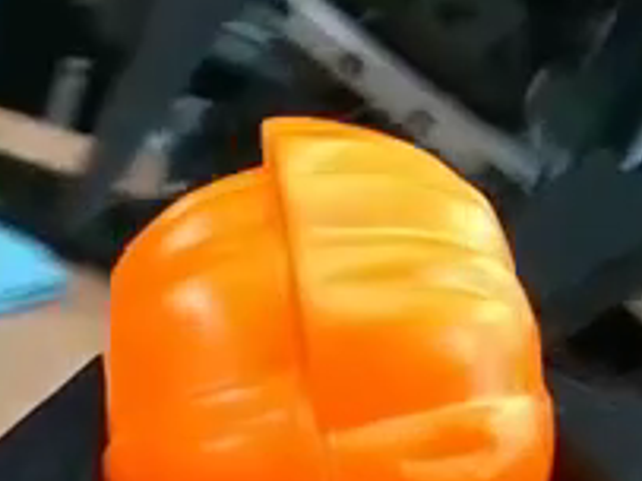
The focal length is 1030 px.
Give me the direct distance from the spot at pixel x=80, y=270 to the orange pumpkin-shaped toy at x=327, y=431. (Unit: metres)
0.490

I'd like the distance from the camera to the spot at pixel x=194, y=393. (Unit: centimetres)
7.9

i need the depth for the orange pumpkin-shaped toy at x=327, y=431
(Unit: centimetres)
7.6

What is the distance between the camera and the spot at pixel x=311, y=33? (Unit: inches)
9.4

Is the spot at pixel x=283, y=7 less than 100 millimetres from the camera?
No.

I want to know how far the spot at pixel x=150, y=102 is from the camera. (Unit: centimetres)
19.4

